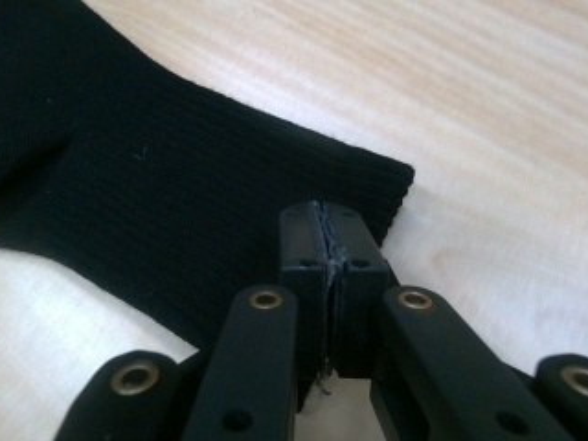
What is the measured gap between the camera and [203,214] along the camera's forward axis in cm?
10.6

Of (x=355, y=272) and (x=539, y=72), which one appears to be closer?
(x=355, y=272)

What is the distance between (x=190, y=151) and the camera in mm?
117

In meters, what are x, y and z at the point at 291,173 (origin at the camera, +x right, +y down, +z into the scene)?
(-0.001, -0.013, 0.109)

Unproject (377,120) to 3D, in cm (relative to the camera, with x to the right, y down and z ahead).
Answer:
(2.9, -3.4, 13.9)

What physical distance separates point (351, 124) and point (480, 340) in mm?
92

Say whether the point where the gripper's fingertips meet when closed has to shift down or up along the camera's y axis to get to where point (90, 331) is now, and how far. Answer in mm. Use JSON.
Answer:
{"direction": "down", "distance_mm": 24}

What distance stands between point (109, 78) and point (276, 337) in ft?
0.405

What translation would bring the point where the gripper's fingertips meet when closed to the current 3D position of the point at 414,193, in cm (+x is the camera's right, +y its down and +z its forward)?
(3.4, -1.7, 1.4)

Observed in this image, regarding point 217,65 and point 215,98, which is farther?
point 217,65

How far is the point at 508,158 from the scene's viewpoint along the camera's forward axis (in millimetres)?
130

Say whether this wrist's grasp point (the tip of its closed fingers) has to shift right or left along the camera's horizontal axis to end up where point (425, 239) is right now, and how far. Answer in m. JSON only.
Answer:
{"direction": "right", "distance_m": 0.035}

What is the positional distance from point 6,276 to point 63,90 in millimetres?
67

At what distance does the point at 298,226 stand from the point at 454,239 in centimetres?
5.5

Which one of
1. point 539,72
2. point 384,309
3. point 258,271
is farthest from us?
point 539,72

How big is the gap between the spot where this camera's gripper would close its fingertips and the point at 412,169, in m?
0.043

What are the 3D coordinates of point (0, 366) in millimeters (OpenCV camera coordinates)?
(-85, 42, 110)

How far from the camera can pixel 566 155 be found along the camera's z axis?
0.425 feet

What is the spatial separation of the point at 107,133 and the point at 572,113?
15.3cm

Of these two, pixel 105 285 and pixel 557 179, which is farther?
pixel 557 179

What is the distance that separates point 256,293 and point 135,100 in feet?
0.308

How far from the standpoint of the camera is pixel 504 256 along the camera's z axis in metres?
0.118

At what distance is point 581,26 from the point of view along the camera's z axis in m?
0.150

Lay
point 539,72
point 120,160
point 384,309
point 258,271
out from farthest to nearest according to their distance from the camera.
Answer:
point 539,72
point 120,160
point 258,271
point 384,309

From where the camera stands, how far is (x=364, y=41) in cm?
15.3

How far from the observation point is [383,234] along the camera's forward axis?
4.34 inches

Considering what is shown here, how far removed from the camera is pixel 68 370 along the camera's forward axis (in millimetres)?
110
